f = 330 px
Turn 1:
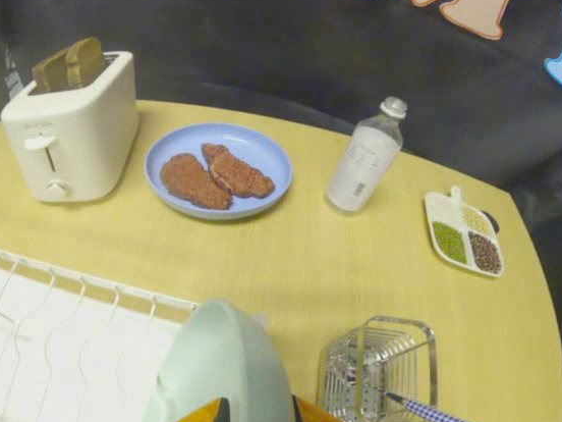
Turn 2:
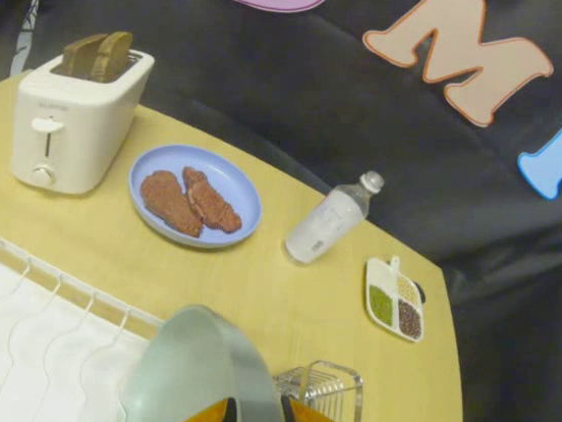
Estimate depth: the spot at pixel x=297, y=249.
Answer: It's 49.5 centimeters away.
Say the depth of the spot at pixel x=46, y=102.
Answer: Roughly 28.6 centimeters from the viewpoint.
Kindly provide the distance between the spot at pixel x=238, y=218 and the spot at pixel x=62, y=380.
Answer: About 34.7 centimeters.
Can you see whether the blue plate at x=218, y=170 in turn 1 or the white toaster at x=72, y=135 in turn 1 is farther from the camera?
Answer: The blue plate is more distant.
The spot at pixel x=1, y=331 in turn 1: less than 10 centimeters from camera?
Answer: Nope
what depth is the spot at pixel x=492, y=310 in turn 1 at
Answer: Estimated at 41.6 centimeters.
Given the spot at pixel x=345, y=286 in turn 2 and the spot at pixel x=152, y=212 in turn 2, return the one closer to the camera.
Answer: The spot at pixel x=152, y=212 in turn 2, I think.
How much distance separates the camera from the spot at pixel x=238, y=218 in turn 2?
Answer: Maybe 49.6 centimeters.
